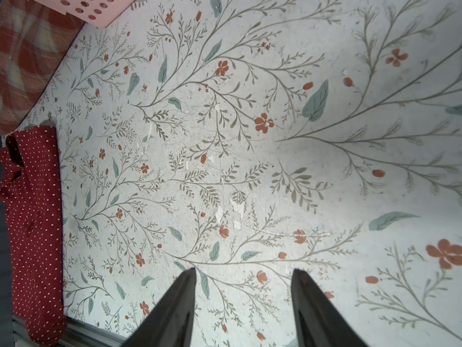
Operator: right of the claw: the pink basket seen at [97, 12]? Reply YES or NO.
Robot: NO.
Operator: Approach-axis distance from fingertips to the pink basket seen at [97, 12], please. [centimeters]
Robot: Roughly 27 cm.
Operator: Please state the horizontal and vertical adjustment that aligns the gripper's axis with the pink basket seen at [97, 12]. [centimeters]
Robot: 21 cm left, then 15 cm up.
